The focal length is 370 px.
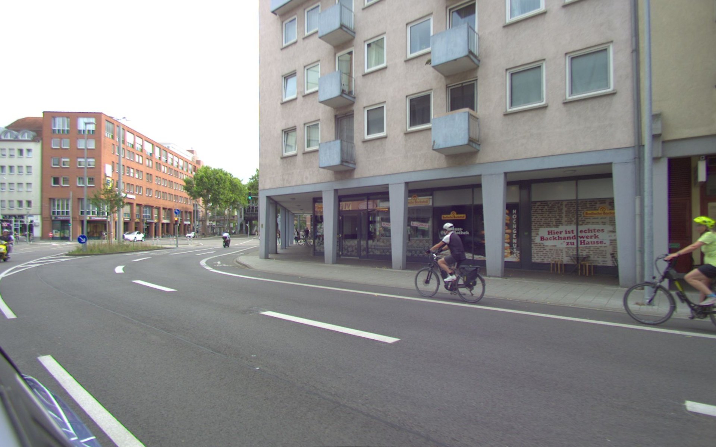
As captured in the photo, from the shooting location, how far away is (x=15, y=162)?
64853 millimetres

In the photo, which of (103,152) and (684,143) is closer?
(684,143)

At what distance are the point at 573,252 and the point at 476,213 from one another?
12.7ft

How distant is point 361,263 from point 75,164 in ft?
230

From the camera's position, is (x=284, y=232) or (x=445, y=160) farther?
(x=284, y=232)

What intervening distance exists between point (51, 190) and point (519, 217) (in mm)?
78298

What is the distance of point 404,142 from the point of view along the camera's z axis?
47.7 feet

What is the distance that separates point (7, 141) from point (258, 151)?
71043 millimetres

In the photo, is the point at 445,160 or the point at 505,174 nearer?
the point at 505,174

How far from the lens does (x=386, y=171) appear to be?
49.6ft

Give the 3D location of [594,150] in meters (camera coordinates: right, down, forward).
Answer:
(6.83, -1.97, 10.50)

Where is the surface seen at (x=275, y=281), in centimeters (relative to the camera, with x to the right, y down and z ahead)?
(-243, 182, 1176)

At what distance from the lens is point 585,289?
9.58 m

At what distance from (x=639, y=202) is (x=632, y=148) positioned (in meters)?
1.44

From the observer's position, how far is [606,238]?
1278 centimetres

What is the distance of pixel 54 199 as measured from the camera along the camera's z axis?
6636 centimetres

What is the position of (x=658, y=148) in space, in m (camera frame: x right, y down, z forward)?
(7.71, -1.82, 9.38)

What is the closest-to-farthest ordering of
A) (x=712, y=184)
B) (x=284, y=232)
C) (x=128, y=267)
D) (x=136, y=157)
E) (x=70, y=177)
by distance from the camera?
1. (x=712, y=184)
2. (x=128, y=267)
3. (x=284, y=232)
4. (x=70, y=177)
5. (x=136, y=157)

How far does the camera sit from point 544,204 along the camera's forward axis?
1406 centimetres

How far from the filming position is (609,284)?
1028 cm

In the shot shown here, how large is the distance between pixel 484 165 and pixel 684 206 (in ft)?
19.7

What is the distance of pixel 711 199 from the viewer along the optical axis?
36.4ft

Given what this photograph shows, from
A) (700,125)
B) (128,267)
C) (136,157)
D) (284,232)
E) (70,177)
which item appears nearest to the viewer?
(700,125)
